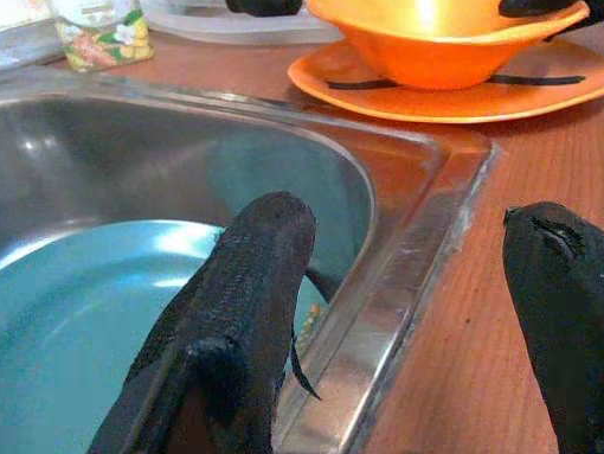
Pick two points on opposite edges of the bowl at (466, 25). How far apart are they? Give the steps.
Real size: about 15.0 cm
Edges: (339, 28), (575, 23)
Apparent size = sqrt((575 - 339)^2 + (28 - 23)^2) = 236 px
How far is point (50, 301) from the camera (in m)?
0.32
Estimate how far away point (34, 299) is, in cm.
31.3
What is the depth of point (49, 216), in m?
0.42
